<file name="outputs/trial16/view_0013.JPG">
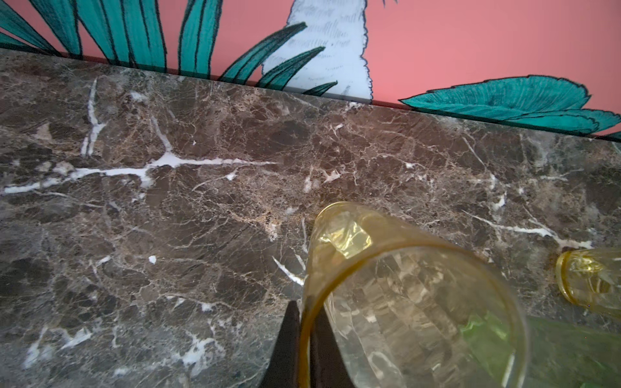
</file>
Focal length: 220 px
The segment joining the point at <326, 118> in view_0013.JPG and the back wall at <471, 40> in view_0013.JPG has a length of 14.6 cm.
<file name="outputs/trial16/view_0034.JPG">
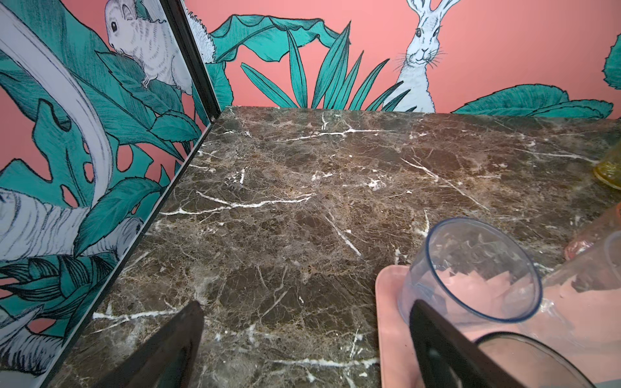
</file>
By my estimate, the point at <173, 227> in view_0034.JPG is 38.8 cm from the camera.
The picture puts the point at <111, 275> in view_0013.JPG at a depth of 18.3 cm.
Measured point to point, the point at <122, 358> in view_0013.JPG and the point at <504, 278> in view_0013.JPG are 38.8 cm apart.
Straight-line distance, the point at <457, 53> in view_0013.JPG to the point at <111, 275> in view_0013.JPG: 36.6 cm.
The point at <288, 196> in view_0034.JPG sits 41.5 cm from the camera.
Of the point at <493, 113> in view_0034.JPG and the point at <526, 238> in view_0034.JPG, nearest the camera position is the point at <526, 238> in view_0034.JPG.
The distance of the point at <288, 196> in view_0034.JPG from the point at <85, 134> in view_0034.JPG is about 32.7 cm.
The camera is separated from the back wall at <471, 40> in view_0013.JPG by 19.9 cm.
